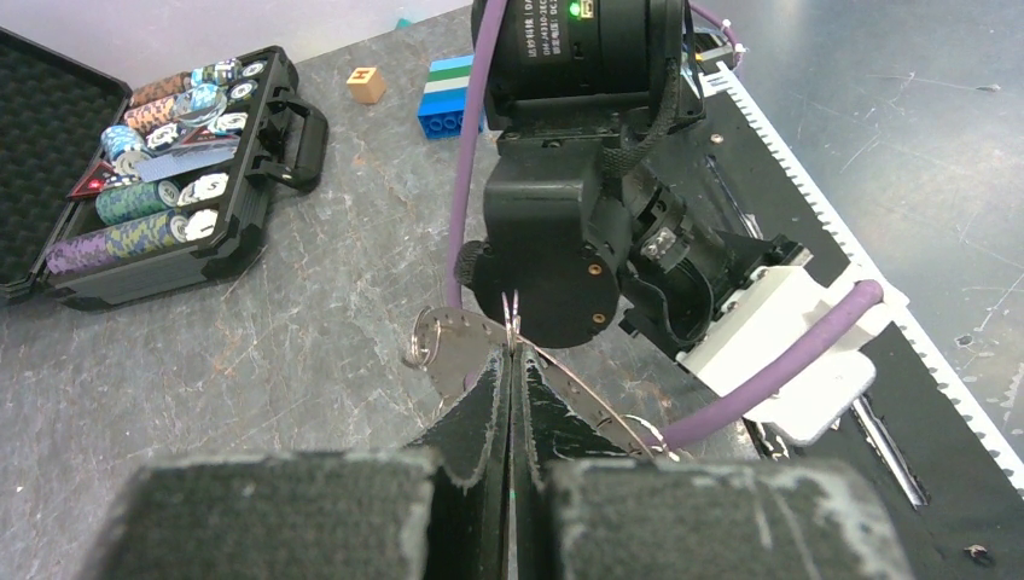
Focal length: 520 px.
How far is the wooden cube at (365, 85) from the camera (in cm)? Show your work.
Actual size ≈ 4.5 cm
Edges: (347, 85), (385, 85)
Size in the image = 385 − 347 = 38 px
Depth = focal length × actual size / size in the image = 520 × 4.5 / 38 = 61.6 cm
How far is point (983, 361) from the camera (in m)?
0.328
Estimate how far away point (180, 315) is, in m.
0.509
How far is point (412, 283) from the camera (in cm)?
46.7
